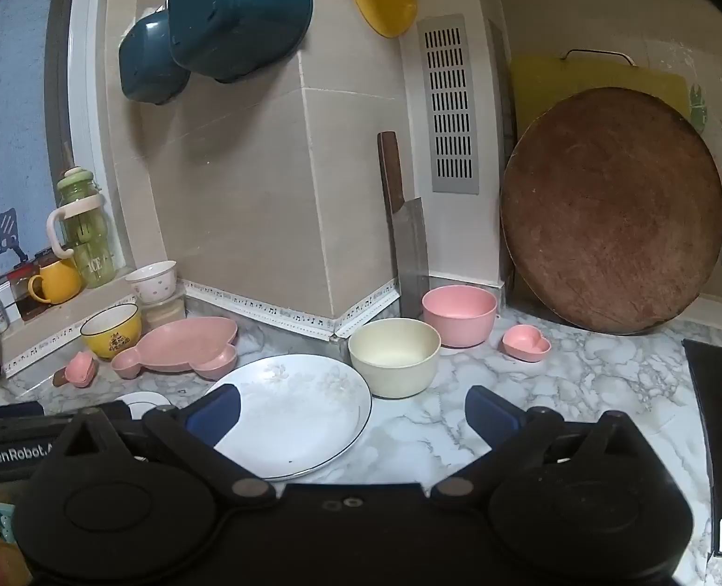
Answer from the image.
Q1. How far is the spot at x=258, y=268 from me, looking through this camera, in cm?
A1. 48.8

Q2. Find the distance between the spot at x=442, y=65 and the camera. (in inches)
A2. 17.4

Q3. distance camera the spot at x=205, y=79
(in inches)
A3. 15.8

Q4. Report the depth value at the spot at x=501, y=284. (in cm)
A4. 53.8

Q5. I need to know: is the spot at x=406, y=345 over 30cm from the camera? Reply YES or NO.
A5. YES

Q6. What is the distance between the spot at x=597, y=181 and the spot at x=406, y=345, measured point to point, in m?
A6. 0.355

